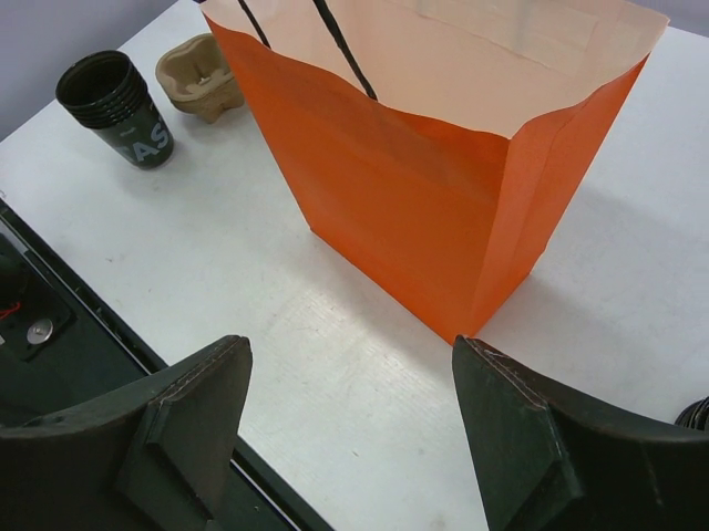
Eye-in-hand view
Taking the gripper as zero, is the cup's sideways error toward the camera's right or left? Return JSON.
=> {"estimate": "left"}
Which direction, right or left, do you sweep the cup to get it closer to the gripper, as the camera sees it? Return JSON.
=> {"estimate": "right"}
